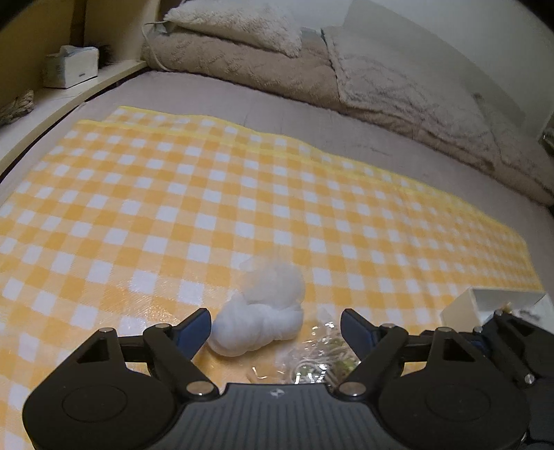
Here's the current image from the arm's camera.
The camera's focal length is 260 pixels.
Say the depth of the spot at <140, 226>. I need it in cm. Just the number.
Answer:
21.3
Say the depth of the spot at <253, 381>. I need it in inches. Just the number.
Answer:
6.4
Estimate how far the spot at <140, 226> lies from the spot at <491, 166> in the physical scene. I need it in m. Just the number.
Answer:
1.096
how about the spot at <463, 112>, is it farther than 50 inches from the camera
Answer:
No
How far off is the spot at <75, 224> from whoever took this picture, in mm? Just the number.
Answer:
187
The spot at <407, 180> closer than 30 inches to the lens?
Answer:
Yes
